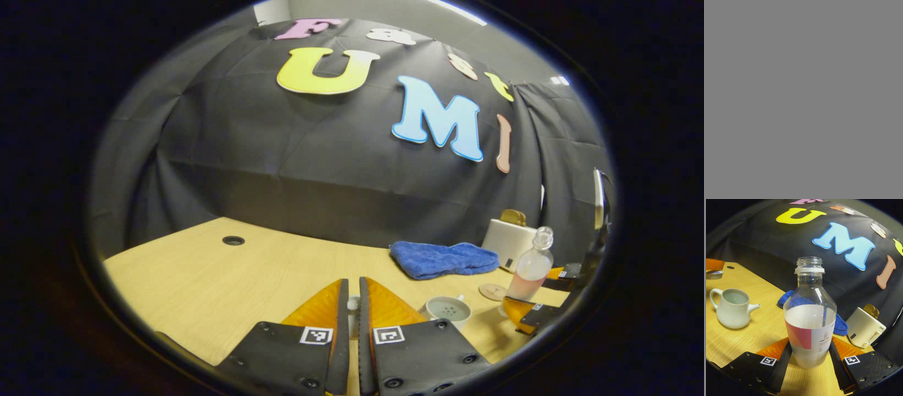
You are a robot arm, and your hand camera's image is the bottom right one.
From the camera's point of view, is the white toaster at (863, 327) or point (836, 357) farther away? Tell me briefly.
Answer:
The white toaster at (863, 327) sits farther back.
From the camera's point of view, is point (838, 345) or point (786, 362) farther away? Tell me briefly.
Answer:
Point (838, 345) sits farther back.
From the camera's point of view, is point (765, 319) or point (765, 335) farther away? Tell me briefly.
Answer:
Point (765, 319) sits farther back.
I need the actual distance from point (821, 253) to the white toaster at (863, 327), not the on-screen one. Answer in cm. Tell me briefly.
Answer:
48.2 cm or so.
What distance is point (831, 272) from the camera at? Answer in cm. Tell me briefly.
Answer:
The depth is 45.9 cm.
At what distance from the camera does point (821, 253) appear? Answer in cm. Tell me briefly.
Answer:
Roughly 43.4 cm.
